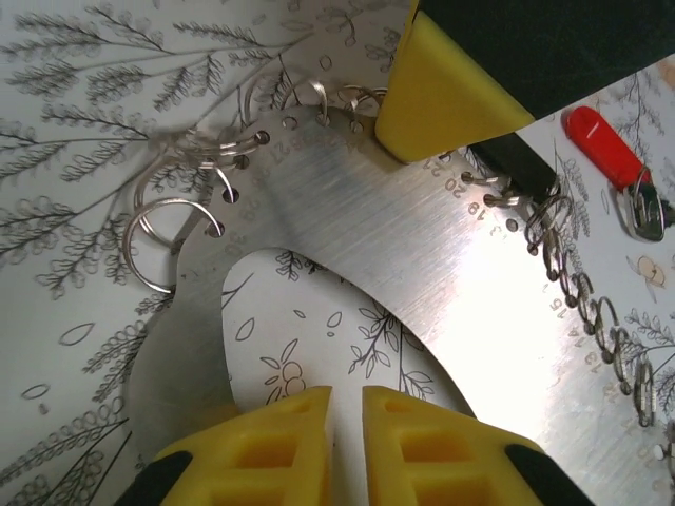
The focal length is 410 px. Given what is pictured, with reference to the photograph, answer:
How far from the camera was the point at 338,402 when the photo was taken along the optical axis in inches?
4.11

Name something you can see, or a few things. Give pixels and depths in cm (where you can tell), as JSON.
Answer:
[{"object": "red key", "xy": [601, 142], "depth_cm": 17.0}, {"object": "keyring", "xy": [218, 228]}, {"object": "table", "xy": [84, 83], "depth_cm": 11.1}]

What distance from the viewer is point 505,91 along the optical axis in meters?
0.089

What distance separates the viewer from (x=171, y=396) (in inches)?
3.65

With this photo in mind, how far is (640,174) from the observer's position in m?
0.171

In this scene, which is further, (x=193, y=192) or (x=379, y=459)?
(x=193, y=192)

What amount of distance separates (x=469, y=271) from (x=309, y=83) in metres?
0.081

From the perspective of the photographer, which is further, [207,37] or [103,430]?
[207,37]

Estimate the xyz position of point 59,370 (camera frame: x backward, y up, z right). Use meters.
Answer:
(-0.087, -0.025, -0.061)

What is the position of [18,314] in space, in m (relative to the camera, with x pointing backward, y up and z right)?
(-0.088, -0.013, -0.070)

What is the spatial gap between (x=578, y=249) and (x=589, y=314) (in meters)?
0.025

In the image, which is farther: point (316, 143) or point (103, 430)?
point (316, 143)

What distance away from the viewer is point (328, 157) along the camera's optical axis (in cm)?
12.8

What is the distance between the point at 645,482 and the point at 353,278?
111mm

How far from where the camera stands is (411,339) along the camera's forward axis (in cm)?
11.7

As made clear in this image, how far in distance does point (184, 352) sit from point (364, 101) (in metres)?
0.099

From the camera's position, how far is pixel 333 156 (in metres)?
0.129

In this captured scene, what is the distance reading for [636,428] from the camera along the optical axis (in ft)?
0.432
